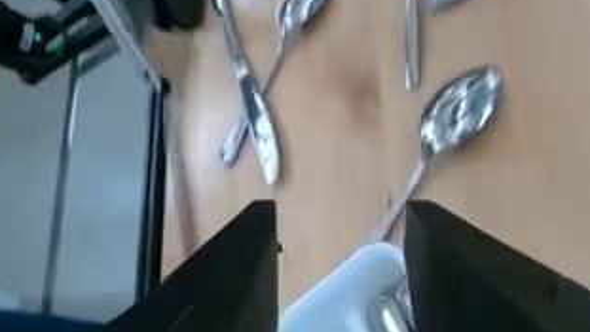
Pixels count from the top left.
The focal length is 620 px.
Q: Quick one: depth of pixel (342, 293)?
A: 14.0 inches
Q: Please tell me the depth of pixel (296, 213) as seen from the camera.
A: 17.7 inches
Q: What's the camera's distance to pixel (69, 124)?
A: 108.1 inches
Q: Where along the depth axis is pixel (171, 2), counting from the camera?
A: 6.3 inches
